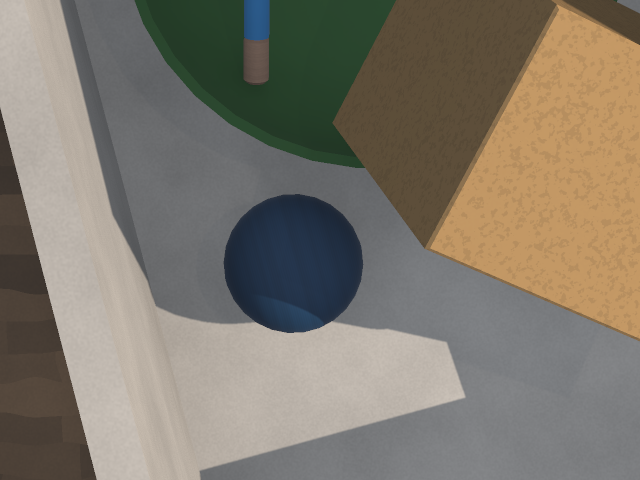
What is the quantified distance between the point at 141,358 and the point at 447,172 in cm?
8.9

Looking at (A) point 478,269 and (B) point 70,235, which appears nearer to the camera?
(B) point 70,235

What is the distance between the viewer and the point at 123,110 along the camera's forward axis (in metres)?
0.619

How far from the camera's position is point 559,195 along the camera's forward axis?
479mm

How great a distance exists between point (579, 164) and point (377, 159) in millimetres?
66

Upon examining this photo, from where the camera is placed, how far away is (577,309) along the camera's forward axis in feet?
1.610

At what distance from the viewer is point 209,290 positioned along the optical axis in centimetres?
61.3

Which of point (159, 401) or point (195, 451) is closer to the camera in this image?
point (159, 401)

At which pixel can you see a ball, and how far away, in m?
(293,263), 0.574 m

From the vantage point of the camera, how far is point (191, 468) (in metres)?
0.576

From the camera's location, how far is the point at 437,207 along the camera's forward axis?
480mm

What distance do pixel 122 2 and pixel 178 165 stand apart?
0.052m

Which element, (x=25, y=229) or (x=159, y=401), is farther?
(x=25, y=229)

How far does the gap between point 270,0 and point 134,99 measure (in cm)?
5.0

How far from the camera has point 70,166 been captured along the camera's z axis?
17.93 inches

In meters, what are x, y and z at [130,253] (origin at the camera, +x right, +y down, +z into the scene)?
(-0.052, 0.004, 0.567)

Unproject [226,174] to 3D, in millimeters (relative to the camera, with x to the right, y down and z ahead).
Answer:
(-28, -19, 617)

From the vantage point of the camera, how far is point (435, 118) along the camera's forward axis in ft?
1.644
